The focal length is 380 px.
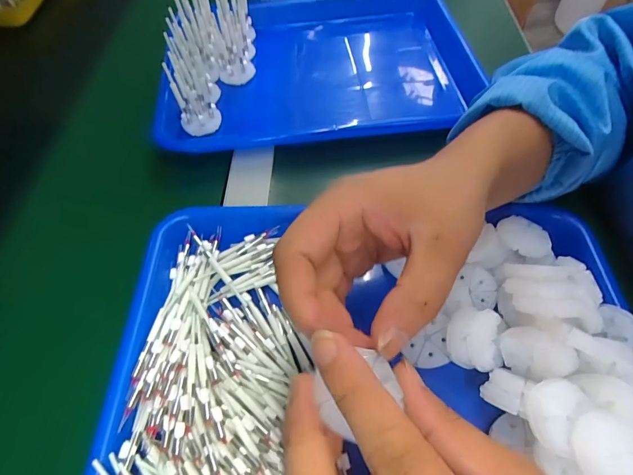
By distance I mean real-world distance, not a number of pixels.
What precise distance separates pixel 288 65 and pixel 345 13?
4.52 inches

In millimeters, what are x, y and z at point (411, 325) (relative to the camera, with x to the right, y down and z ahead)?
(41, 38, 168)

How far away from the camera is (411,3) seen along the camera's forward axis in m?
0.49

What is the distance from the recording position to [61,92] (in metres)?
0.61

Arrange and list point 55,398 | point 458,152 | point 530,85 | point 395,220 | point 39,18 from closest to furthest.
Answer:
point 395,220
point 458,152
point 530,85
point 39,18
point 55,398

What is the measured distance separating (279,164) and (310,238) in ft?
0.67

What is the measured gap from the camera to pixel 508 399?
21.7cm

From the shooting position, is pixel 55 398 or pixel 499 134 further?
pixel 55 398

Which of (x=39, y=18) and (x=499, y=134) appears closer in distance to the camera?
(x=499, y=134)

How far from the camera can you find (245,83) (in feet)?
1.39

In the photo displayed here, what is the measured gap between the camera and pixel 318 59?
1.488 ft

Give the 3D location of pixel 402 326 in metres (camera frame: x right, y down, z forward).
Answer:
(0.037, 0.039, 0.168)

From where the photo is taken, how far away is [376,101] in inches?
16.38

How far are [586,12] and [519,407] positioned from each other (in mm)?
2376

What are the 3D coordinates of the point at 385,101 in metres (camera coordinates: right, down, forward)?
(0.074, -0.147, 0.415)

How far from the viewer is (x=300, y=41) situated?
476 millimetres

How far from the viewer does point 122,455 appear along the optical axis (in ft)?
0.69

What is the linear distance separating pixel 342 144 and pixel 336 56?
5.73 inches

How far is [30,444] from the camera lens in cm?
64.1

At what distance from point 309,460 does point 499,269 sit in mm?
203

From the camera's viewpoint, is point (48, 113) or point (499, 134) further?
point (48, 113)

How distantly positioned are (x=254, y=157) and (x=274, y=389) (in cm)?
21.9

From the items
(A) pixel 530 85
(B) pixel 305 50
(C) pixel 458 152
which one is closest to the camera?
(C) pixel 458 152
